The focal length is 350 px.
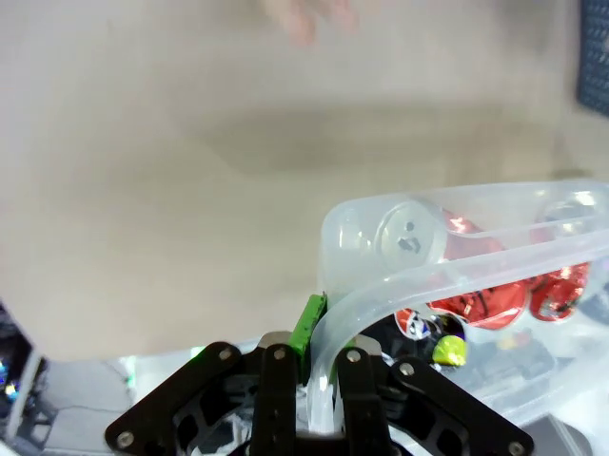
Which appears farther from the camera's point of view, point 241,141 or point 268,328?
point 268,328

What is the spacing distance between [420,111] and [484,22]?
135 mm

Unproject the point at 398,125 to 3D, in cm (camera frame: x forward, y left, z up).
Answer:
(34.8, -10.0, 11.5)

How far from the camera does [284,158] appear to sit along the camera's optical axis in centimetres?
34.8

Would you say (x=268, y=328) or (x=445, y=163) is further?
(x=268, y=328)

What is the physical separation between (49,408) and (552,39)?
317.7 centimetres

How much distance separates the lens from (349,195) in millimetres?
386

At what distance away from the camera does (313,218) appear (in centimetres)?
39.3

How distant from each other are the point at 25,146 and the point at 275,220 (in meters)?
0.30

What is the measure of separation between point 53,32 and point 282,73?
0.24 metres

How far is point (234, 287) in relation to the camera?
0.43m

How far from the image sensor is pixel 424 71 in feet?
1.05

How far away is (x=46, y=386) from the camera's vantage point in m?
1.48

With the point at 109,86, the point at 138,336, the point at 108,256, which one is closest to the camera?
the point at 109,86

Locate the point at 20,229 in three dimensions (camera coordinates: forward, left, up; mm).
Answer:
(326, 354, 4)

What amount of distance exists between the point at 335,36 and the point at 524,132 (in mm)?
280

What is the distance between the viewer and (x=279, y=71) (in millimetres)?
300

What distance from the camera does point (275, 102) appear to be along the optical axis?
1.035ft

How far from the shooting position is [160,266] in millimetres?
391

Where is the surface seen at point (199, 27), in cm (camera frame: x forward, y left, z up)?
(26.3, 9.5, 18.6)

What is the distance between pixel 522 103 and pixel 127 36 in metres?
0.45

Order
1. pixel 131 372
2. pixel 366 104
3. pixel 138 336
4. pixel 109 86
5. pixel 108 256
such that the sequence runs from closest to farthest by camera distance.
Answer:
pixel 109 86
pixel 366 104
pixel 108 256
pixel 138 336
pixel 131 372

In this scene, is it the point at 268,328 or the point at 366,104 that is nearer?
the point at 366,104
